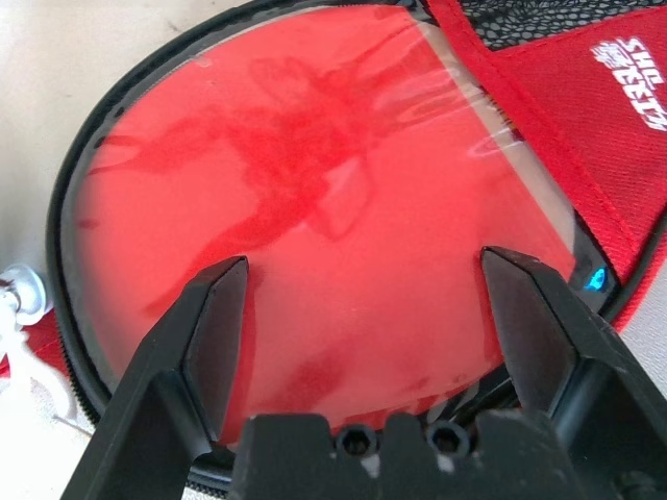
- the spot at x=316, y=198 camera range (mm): 134
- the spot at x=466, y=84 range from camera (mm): 144
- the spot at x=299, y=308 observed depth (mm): 121
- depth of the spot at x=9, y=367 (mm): 133
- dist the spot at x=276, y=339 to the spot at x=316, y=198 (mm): 47
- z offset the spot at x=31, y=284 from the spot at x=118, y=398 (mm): 65
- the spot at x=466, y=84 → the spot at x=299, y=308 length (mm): 97
